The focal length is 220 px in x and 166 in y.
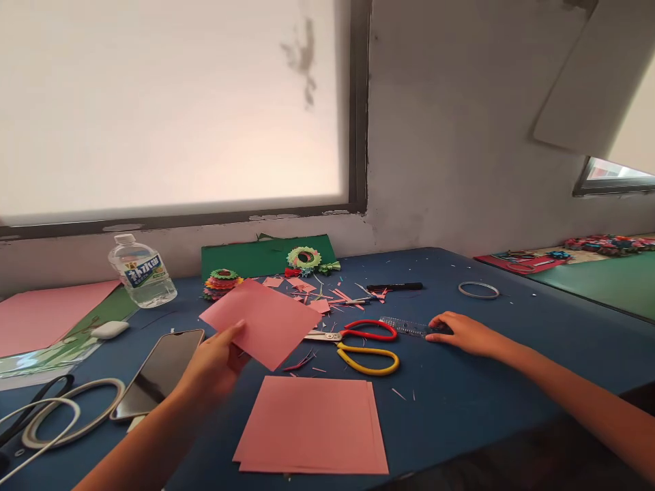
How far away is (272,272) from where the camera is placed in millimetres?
665

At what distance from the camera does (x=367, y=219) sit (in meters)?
0.80

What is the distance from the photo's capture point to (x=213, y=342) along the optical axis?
0.881 ft

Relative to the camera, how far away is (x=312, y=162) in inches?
26.03

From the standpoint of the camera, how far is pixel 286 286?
59.0 cm

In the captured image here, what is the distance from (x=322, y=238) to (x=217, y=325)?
50.0 cm

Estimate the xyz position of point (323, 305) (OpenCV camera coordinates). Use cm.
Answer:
(-1.0, 17.9, 49.6)

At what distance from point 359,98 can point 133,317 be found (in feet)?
3.02

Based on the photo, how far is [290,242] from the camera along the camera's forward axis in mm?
717

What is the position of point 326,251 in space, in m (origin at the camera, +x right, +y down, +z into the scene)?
(-0.004, 0.026, 0.711)

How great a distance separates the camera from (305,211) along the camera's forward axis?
72.3 cm

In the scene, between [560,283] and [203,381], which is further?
[560,283]

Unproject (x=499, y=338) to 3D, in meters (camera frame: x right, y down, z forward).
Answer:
(0.247, 0.178, 0.323)

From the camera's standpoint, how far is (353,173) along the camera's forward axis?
72.4 cm

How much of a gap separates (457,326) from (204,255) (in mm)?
672

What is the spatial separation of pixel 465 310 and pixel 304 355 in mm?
362

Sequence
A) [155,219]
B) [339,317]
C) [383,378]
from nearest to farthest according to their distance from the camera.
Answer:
[383,378], [339,317], [155,219]

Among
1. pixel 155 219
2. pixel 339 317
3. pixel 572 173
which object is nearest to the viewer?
pixel 339 317

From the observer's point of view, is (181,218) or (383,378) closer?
(383,378)

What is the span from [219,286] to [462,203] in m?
0.95

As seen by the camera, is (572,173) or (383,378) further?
(572,173)

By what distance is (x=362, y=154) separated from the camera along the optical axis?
2.245 ft

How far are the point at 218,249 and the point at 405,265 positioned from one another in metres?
0.59
